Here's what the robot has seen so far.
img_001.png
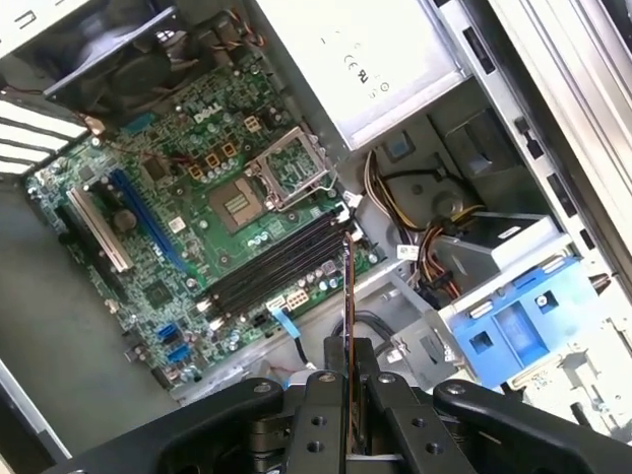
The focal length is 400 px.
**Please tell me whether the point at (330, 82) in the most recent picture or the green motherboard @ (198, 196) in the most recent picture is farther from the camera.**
The green motherboard @ (198, 196) in the most recent picture sits farther back.

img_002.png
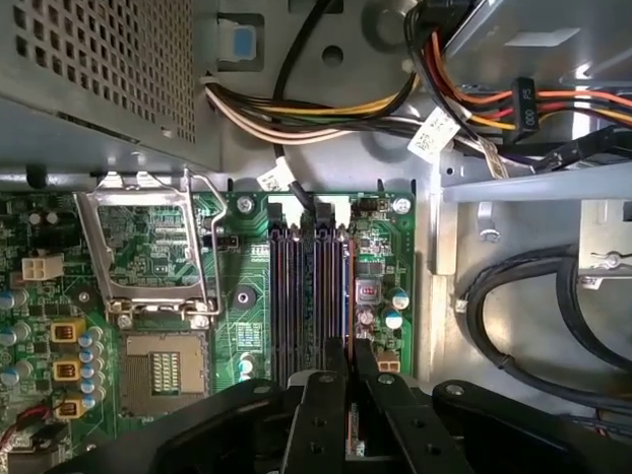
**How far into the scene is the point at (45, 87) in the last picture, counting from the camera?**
0.066 m from the camera.

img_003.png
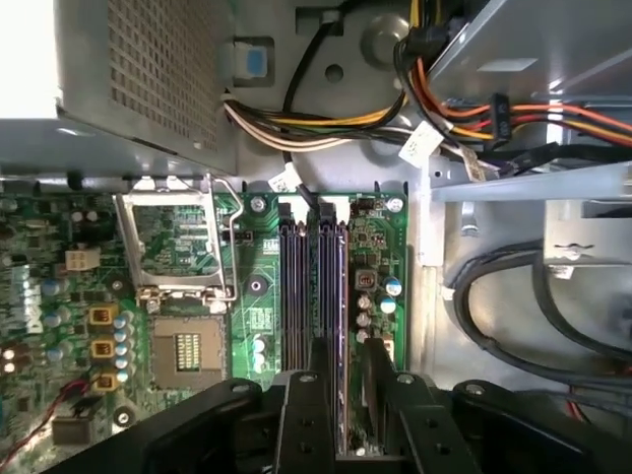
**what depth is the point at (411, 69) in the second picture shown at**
0.160 m from the camera.

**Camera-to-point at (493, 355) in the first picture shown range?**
Maybe 0.225 m.

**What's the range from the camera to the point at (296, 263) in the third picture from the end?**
It's 0.369 m away.

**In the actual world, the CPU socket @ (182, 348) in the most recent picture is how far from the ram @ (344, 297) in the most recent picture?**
Close to 0.092 m.

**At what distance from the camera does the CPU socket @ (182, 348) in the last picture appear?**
About 0.216 m.

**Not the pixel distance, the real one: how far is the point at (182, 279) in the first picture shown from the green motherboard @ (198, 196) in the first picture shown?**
I get 0.080 m.

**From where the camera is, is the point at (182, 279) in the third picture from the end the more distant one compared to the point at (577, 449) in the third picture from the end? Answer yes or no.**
yes

